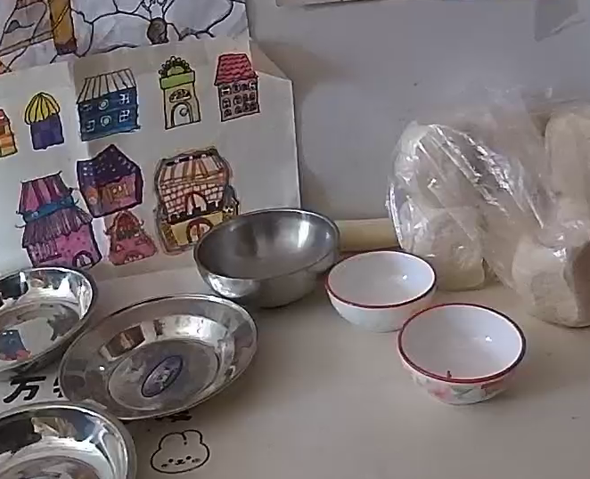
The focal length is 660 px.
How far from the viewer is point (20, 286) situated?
24.63 inches

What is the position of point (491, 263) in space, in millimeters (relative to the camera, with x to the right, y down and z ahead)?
(165, 16, 543)

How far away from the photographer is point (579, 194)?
48.6 centimetres

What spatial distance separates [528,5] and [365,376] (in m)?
0.378

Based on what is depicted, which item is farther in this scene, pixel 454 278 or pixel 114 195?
pixel 114 195

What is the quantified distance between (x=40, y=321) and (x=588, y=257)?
488 millimetres

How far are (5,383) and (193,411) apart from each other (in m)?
0.188

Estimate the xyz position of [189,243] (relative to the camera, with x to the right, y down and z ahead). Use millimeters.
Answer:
(-104, 3, 652)

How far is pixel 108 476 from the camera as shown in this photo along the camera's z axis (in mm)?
389

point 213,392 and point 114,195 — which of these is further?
point 114,195

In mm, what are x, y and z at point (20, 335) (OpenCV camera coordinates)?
(-259, 82, 584)

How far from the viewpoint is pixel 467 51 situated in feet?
1.924

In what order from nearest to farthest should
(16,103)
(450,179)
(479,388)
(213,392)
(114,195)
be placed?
(479,388) → (213,392) → (450,179) → (16,103) → (114,195)

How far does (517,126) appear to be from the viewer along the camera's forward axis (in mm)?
504

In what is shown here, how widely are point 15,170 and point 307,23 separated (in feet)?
0.998

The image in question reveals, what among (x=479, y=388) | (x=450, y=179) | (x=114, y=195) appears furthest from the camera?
(x=114, y=195)

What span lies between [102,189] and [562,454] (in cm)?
46.6

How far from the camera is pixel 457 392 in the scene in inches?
16.38

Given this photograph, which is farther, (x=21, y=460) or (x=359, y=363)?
(x=359, y=363)

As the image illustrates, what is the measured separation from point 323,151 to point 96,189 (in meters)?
0.217

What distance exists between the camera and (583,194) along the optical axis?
0.487 metres

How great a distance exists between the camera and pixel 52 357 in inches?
20.88

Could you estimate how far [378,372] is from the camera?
0.476 metres
